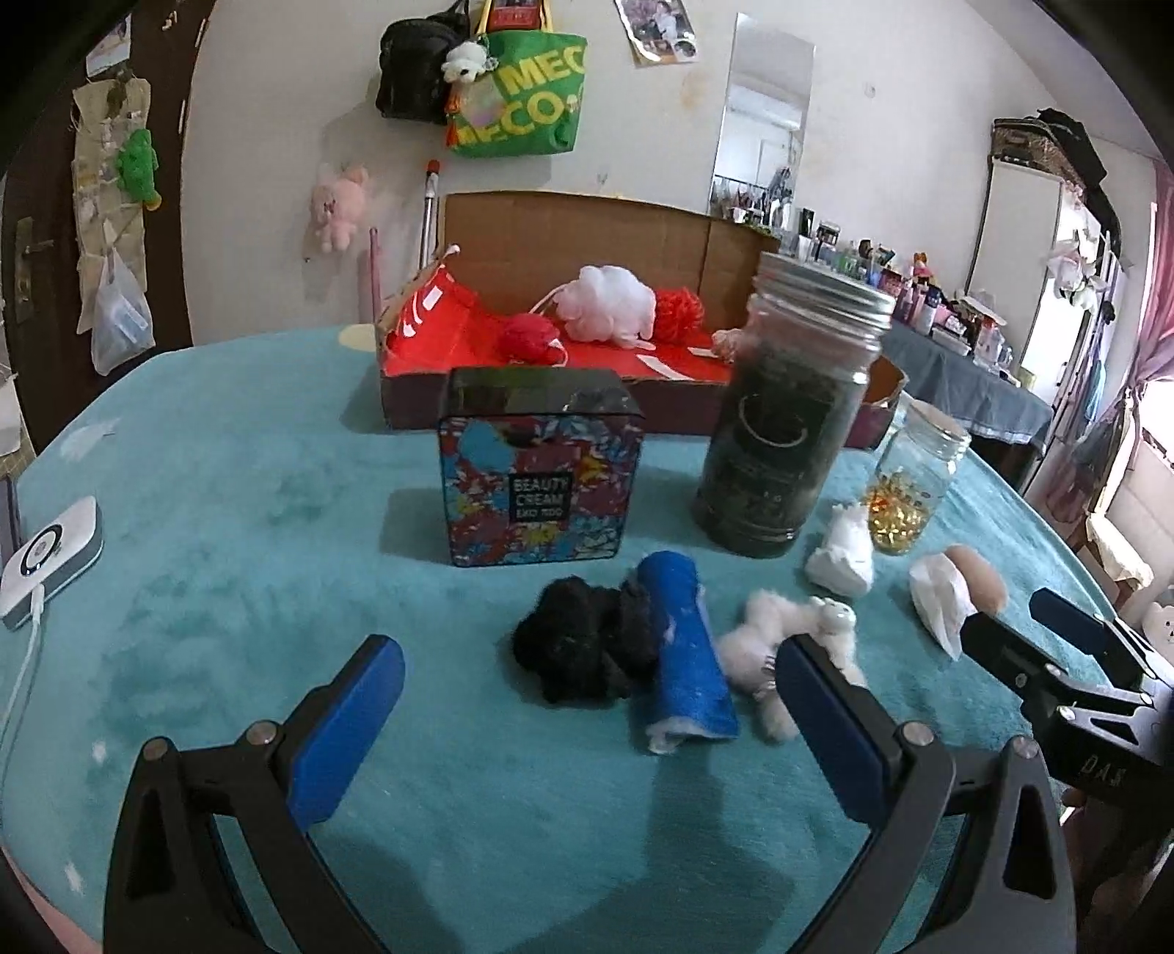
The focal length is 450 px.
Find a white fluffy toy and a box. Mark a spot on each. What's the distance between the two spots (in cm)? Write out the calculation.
White fluffy toy: at (748, 650), depth ~ 14.2 cm
Box: at (540, 448), depth ~ 14.6 cm
Difference across the image ~ 9.8 cm
Depth difference = 14.6 - 14.2 = 0.4 cm
Straight-line distance = sqrt(difference across the image**2 + depth difference**2) = sqrt(9.8**2 + 0.4**2) = 9.8 cm
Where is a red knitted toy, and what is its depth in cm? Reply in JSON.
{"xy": [679, 310], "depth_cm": 40.3}
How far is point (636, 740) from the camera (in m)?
0.123
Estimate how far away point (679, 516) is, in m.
0.213
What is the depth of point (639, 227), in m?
0.409
